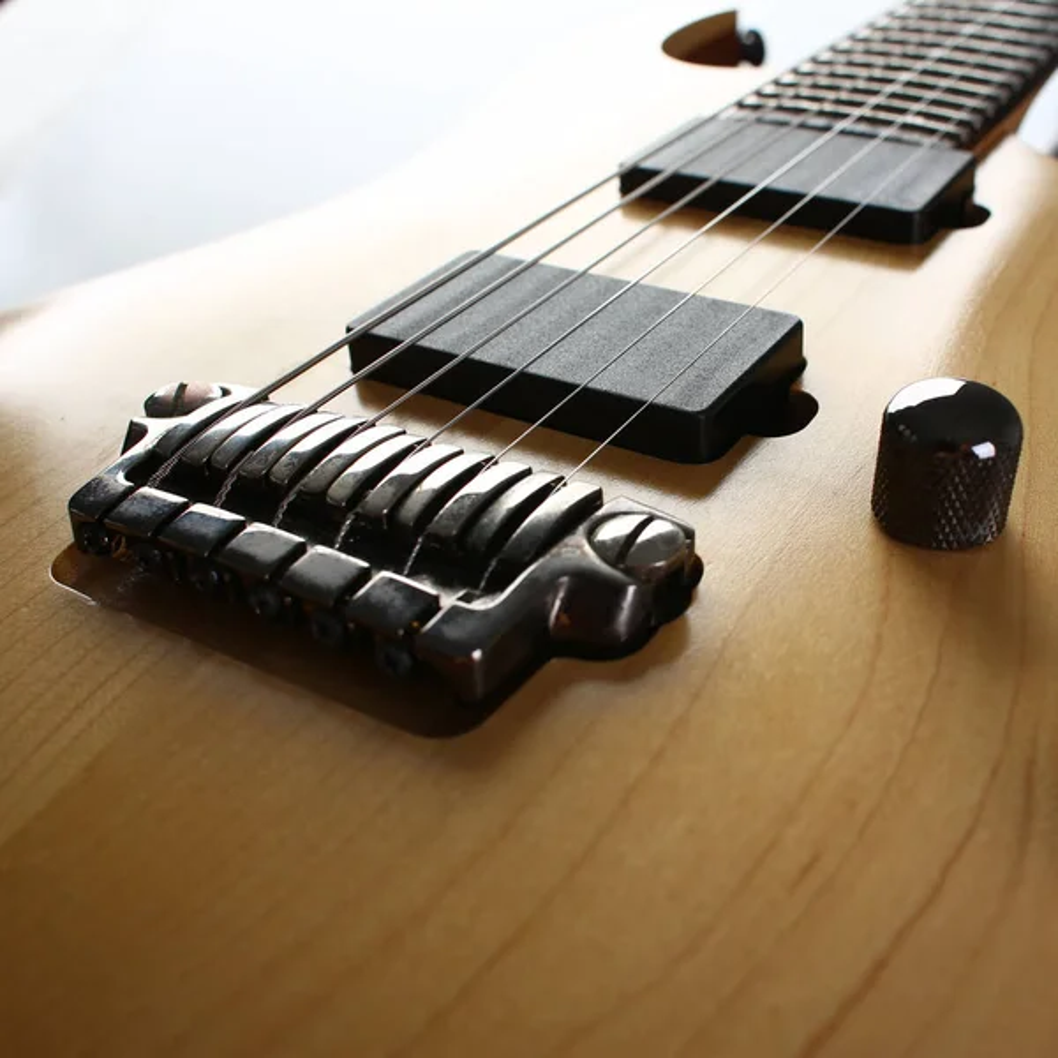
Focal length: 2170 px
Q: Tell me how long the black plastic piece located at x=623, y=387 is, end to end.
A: Best guess, 7.5 cm.
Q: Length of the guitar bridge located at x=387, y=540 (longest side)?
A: Around 8.9 cm, longest side.
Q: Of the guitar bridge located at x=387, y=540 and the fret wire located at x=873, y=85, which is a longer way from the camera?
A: The fret wire.
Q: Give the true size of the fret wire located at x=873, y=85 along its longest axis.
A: About 5.6 cm, I think.
